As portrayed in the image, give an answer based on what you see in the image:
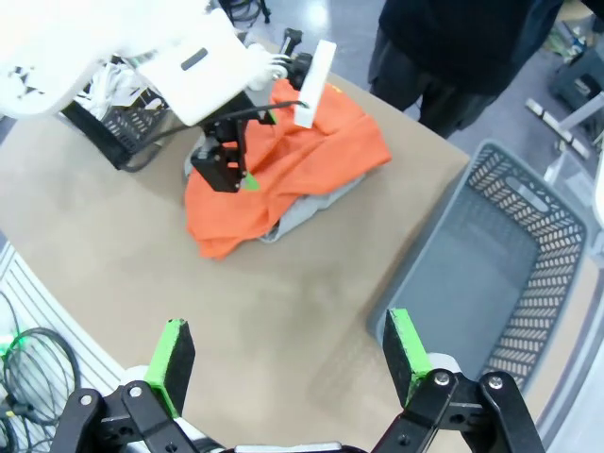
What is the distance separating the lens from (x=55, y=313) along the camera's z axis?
0.605m

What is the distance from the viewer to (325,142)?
431 mm

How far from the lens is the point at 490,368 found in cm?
43.8

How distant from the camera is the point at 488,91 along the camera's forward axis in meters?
0.646

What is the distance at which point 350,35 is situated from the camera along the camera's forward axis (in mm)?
1599

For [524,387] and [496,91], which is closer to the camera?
[524,387]

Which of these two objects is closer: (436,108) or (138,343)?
(138,343)

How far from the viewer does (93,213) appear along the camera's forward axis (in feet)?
1.647

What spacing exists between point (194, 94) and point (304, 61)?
0.089 m

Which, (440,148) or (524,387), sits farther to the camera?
(440,148)

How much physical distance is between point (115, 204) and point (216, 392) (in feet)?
1.097

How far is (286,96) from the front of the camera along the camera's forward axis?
1.588 feet

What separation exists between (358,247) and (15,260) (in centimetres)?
78.9

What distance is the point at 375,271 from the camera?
48.5 centimetres

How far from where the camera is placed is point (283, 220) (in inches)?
17.97

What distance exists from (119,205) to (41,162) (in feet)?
0.756

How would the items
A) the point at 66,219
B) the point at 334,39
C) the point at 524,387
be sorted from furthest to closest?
the point at 334,39 → the point at 66,219 → the point at 524,387

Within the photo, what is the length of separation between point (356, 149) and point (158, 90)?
282 millimetres

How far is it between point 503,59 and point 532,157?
1243mm

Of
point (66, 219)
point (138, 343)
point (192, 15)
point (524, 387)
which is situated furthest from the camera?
point (66, 219)

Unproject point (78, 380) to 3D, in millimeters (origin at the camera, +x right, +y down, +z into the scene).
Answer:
(-472, 309, 573)

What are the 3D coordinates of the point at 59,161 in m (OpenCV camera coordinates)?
(-0.452, -0.136, 0.522)

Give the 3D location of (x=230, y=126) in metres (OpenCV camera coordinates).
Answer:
(-0.066, -0.100, 0.305)
